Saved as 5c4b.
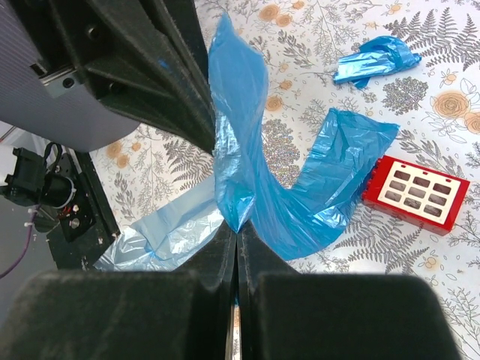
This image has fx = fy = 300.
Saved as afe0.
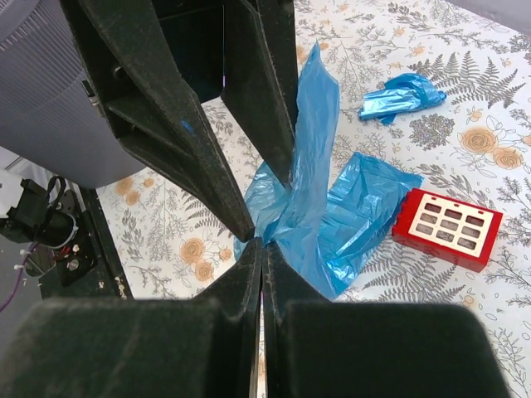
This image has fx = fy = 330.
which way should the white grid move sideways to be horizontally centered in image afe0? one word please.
left
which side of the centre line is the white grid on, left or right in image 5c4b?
right
